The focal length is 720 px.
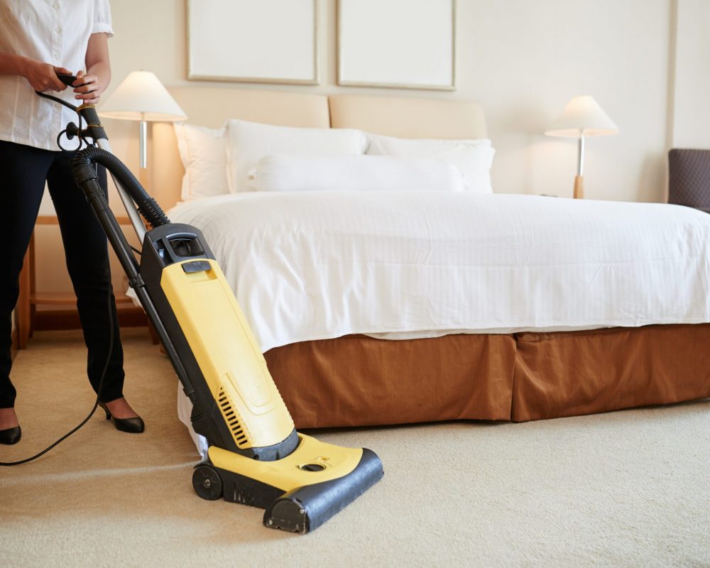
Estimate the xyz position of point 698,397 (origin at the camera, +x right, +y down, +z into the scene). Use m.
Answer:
(1.07, 0.35, 2.25)

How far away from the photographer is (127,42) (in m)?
3.66

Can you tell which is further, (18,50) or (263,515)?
(18,50)

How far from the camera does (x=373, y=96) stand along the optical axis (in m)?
3.89

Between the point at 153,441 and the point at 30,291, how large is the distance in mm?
1789

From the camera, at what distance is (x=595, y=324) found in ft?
6.78

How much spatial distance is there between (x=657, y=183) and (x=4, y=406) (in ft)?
13.1

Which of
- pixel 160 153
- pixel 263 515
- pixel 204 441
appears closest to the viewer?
pixel 263 515

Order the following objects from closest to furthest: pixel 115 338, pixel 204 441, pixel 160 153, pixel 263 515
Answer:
1. pixel 263 515
2. pixel 204 441
3. pixel 115 338
4. pixel 160 153

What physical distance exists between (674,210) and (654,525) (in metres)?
1.15

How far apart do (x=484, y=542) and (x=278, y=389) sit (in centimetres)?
74

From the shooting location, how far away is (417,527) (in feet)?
4.45

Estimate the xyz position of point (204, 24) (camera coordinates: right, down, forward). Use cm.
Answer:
(-78, -134, 373)

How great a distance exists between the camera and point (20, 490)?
1.53 metres

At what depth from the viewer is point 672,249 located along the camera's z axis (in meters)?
2.12

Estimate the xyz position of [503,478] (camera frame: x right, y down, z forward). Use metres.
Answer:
(0.33, 0.44, 1.63)

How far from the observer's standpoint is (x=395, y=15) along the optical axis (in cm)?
399

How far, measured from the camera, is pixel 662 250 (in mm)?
2104

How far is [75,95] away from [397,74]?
2549 mm

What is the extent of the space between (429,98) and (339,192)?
2292 millimetres

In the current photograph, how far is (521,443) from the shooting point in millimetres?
1883

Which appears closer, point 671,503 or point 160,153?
point 671,503

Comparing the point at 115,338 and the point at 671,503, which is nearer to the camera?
the point at 671,503
